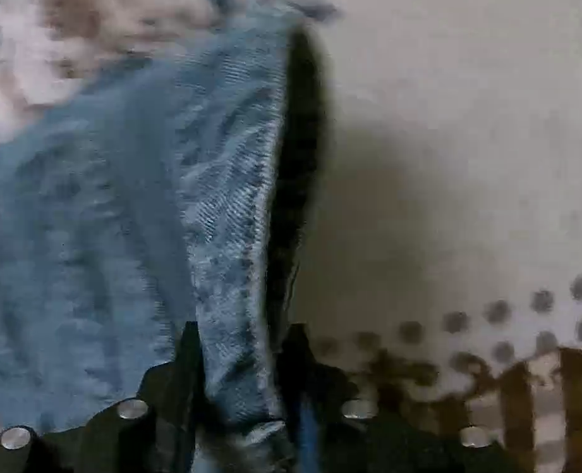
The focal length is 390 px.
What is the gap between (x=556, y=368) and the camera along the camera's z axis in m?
0.123

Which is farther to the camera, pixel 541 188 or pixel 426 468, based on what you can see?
pixel 541 188

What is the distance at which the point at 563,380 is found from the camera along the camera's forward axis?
0.398 ft

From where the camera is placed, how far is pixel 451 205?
0.135 meters

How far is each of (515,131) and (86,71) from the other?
0.218 meters

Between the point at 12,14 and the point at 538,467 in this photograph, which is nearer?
the point at 538,467

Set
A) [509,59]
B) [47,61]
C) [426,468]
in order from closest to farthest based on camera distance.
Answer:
[426,468] < [509,59] < [47,61]

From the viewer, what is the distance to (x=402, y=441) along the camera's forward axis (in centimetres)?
6.5

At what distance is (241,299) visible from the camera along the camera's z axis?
88 millimetres

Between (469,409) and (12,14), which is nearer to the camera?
(469,409)

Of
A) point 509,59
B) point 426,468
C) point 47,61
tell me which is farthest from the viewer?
point 47,61

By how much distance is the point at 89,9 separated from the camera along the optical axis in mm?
183

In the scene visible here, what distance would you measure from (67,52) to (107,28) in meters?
0.039

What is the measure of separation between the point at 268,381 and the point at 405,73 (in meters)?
0.115

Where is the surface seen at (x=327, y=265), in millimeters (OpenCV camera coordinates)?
(15, 12, 154)

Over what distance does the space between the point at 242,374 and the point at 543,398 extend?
12.7 centimetres

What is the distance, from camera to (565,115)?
0.367 feet

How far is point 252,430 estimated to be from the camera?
0.086m

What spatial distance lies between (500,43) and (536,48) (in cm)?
1.4

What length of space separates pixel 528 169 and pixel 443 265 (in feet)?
0.159

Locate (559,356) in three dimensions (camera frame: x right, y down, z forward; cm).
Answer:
(10.8, 4.6, 12.2)

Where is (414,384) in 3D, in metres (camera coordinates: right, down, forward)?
(0.052, 0.060, 0.147)

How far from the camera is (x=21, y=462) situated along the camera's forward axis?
0.051m
